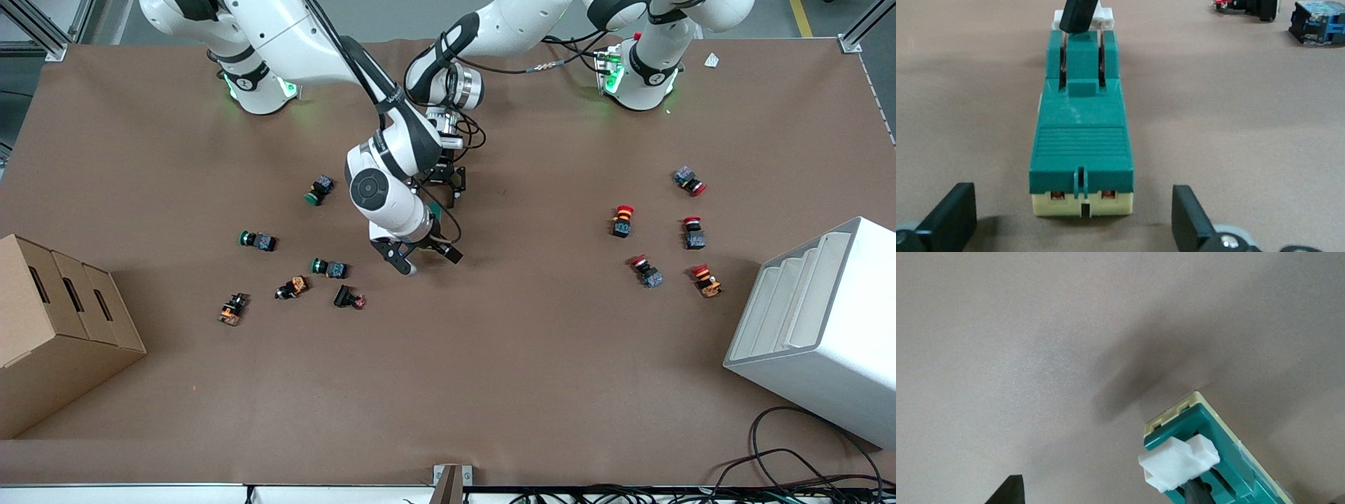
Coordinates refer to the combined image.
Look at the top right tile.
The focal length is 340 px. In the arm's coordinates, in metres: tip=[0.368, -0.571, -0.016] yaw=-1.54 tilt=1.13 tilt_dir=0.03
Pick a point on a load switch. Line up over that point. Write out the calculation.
Load switch: at (1082, 125)
Spot straight below the gripper: (1073, 204)
Error right in the picture: about 0.004 m
Error up in the picture: about 0.016 m
Picture right, in the arm's axes = (cos(yaw), sin(yaw)) = (cos(-1.54), sin(-1.54)) = (0.031, -1.000)
Picture up, in the arm's axes = (-sin(yaw), cos(yaw)) = (1.000, 0.031)
Move = error right * picture right + error up * picture up = 0.004 * (0.031, -1.000) + 0.016 * (1.000, 0.031) = (0.016, -0.004) m
Target = tip + move = (0.368, -0.571) + (0.016, -0.004) = (0.384, -0.575) m
Length of the move = sqrt(0.016^2 + (-0.004)^2) = 0.016 m
Lined up already (within 0.02 m)? 0.016 < 0.02, so yes
